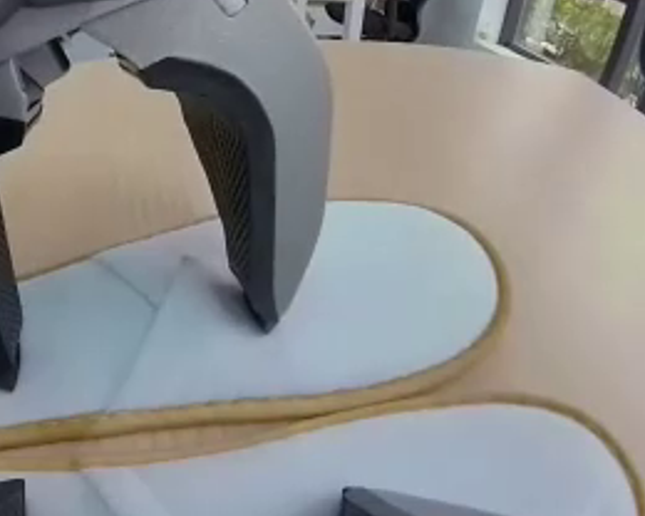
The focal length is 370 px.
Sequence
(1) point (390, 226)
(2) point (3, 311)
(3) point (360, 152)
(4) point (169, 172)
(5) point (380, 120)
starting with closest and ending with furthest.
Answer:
1. (2) point (3, 311)
2. (1) point (390, 226)
3. (4) point (169, 172)
4. (3) point (360, 152)
5. (5) point (380, 120)

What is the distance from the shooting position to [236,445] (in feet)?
0.300

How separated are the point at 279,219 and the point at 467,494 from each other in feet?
0.308

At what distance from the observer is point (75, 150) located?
0.216 m

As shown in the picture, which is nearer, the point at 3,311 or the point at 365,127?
the point at 3,311

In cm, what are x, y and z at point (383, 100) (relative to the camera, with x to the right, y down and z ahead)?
(5.8, -13.9, 33.9)

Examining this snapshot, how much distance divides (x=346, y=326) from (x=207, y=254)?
64mm

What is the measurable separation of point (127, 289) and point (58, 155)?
0.160 m

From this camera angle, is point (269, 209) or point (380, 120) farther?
point (380, 120)

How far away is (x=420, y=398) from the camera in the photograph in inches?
4.51

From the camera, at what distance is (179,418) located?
9.0 centimetres

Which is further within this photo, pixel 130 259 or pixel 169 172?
pixel 169 172

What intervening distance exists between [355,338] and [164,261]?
0.079 m

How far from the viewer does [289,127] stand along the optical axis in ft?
0.317

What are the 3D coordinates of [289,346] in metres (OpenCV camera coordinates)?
(-0.009, 0.026, 0.111)

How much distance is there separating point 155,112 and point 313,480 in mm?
277

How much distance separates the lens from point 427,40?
115.78 inches

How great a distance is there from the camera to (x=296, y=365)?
10.9 centimetres

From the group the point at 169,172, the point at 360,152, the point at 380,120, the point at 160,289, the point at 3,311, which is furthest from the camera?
the point at 380,120

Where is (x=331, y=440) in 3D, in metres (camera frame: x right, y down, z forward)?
(0.005, 0.050, 0.100)

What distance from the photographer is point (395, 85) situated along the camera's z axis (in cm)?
37.6

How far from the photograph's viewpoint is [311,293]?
4.78 inches

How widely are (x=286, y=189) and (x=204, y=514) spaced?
0.294 feet
